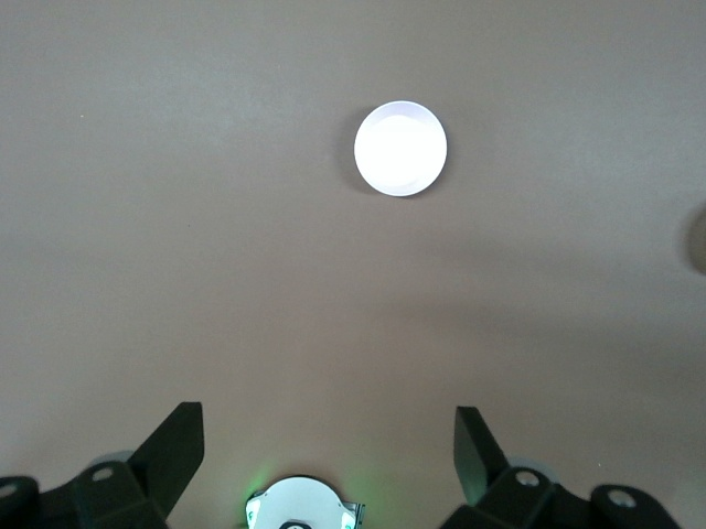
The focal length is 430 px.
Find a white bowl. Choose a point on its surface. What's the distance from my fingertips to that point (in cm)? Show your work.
Where the fingertips would meet: at (329, 430), depth ~ 16.4 cm
White bowl: at (400, 140), depth ~ 58.8 cm
Ahead = object depth - fingertip depth = 58.8 - 16.4 = 42.4 cm
Right of the fingertips ~ 7.2 cm
Down from the fingertips ~ -24.0 cm
Distance = sqrt(ahead**2 + right**2 + down**2) = sqrt(42.4**2 + 7.2**2 + (-24.0)**2) = 49.3 cm
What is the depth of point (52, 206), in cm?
62.3
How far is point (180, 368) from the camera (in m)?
0.681
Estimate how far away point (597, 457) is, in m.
0.698
